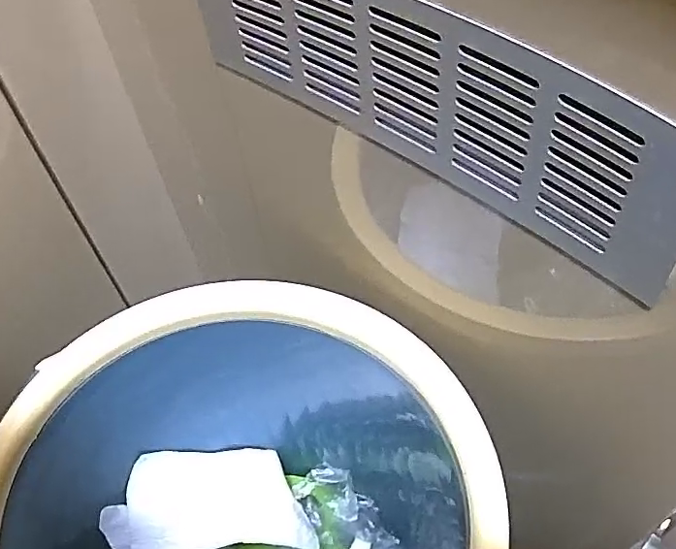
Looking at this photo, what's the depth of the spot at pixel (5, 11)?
Around 35.1 cm

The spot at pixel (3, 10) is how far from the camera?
Around 35.0 cm

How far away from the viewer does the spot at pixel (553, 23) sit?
Around 20.3 cm

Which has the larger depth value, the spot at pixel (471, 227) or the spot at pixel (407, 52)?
The spot at pixel (471, 227)

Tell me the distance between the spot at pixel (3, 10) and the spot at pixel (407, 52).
Around 23.3 cm

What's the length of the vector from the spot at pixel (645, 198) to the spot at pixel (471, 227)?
Around 9.4 cm

